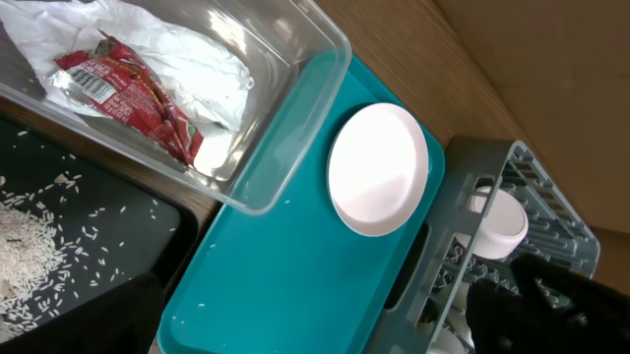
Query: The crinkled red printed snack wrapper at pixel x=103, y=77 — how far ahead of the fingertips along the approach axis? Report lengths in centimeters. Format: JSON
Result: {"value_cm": 17.8}
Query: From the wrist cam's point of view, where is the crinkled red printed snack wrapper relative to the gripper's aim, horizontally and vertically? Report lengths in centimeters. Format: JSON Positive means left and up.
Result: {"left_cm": 16.1, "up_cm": 3.5}
